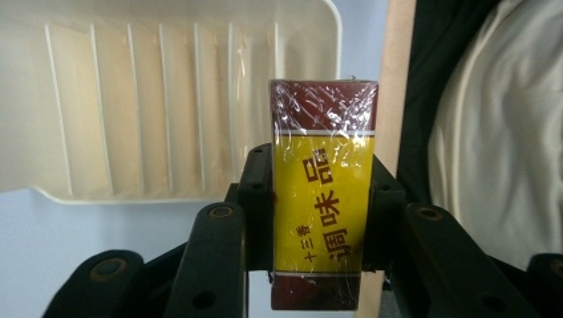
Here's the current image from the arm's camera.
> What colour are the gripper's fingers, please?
The gripper's fingers are black.
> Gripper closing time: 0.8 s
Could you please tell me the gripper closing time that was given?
0.8 s
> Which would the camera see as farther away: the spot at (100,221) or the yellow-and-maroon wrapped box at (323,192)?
the spot at (100,221)
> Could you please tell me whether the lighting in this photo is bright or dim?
The lighting is fairly dim, with some bright glare reflecting off shiny plastic wrap.
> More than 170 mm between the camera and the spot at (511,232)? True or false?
true
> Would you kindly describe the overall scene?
A dark gripper holds a small plastic-wrapped box with Chinese writing on it. Behind it are a pale ribbed plastic tray on a light surface and a light brown strip along that surface's edge. On the right there is dark material and a pale, shiny, wrinkled one.
